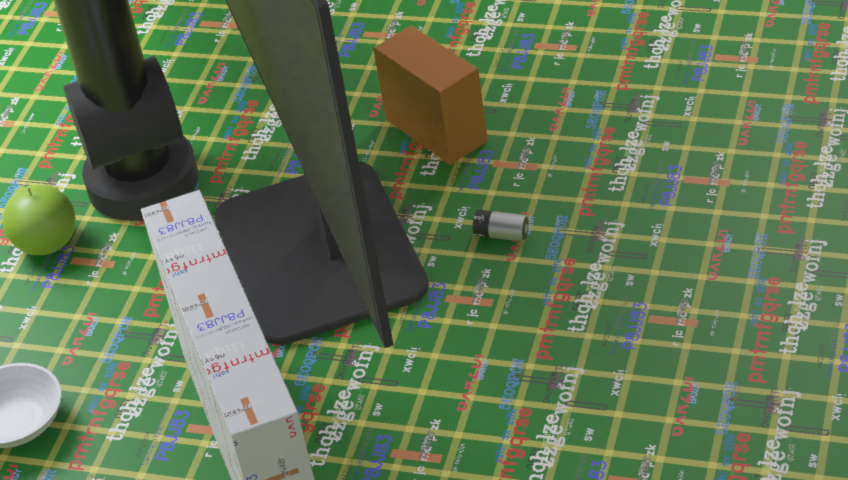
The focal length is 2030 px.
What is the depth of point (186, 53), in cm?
226.3
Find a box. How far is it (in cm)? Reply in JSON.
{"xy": [225, 346], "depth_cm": 163.3}
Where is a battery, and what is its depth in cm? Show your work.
Pixel: (500, 225)
Edges: (473, 222), (527, 228)
Span in the image = √((527 − 473)² + (228 − 222)²) = 54 px
Real span ≈ 5.3 cm
Distance from the camera = focal length × real span / span in the image = 2030 × 5.3 / 54 = 199.2 cm
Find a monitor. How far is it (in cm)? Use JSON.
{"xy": [287, 213], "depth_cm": 203.1}
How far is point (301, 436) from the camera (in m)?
1.590
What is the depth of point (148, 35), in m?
2.296
